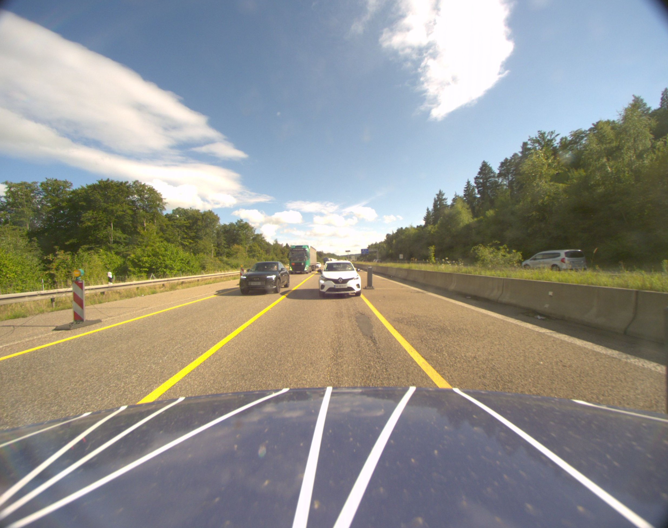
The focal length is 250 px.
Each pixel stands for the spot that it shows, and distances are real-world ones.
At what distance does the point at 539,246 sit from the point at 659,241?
11.2 meters

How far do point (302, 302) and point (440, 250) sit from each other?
2560 inches

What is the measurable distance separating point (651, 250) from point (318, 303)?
31.3m

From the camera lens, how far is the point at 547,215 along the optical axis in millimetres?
31281

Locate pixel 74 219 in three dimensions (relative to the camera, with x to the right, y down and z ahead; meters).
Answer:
(-66.07, -11.36, 61.23)

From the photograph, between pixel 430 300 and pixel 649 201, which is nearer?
pixel 430 300

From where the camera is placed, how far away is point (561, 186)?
99.0 feet

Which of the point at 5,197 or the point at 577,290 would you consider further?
the point at 5,197

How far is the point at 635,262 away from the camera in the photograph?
22.7 metres

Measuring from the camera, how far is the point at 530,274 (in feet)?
29.1

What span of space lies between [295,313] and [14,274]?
64.0 ft

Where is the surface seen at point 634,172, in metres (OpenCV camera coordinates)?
(28.53, -8.67, 23.90)

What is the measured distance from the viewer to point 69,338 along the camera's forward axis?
19.0ft

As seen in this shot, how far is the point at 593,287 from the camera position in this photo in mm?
5649

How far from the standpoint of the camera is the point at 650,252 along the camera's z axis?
22581mm

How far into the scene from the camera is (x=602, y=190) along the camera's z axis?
24.1 m

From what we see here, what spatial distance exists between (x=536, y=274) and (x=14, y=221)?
95124 millimetres

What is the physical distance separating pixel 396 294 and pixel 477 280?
132 inches

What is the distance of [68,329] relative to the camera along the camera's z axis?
6146 mm

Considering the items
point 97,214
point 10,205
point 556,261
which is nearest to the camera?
point 556,261

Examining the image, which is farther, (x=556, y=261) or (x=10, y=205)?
(x=10, y=205)

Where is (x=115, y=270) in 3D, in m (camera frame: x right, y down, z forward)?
(-23.10, 0.75, 25.46)

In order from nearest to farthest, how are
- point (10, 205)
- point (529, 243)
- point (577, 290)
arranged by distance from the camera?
point (577, 290), point (529, 243), point (10, 205)
